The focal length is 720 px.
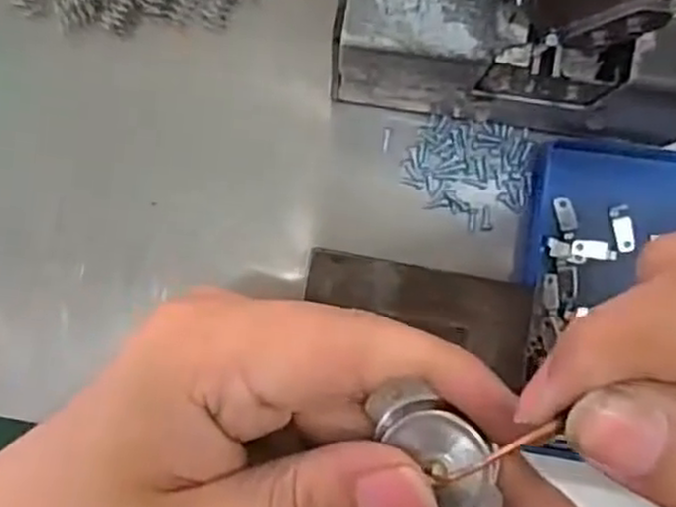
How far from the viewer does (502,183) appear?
0.29m

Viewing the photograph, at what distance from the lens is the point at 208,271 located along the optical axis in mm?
291

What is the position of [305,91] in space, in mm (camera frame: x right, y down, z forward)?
(-14, -68, 300)

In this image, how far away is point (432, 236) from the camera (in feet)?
0.95

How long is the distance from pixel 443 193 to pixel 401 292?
0.160 feet

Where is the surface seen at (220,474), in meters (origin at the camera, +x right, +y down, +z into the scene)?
(-0.027, 0.050, 0.167)

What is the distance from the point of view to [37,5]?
28.7 centimetres

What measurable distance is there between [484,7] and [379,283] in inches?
3.91

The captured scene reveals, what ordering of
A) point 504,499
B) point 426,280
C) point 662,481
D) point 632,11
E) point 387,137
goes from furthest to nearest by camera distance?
point 387,137
point 426,280
point 632,11
point 504,499
point 662,481

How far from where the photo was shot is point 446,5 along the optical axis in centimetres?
21.2

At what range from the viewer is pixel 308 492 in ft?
0.52

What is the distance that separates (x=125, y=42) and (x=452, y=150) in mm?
142

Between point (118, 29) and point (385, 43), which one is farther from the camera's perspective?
point (118, 29)

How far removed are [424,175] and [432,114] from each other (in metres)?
0.03

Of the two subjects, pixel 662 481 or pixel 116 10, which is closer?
pixel 662 481

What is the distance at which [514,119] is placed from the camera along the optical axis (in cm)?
28.8

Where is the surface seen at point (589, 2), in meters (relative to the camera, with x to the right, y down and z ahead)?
(0.070, -0.071, 0.209)

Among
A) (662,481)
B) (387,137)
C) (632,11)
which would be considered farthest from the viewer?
(387,137)

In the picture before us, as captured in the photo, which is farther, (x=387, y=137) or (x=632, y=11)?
(x=387, y=137)

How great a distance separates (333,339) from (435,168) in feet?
0.47

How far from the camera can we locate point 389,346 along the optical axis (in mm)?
161

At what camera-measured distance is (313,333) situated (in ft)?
0.53

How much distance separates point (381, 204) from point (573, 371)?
0.530ft
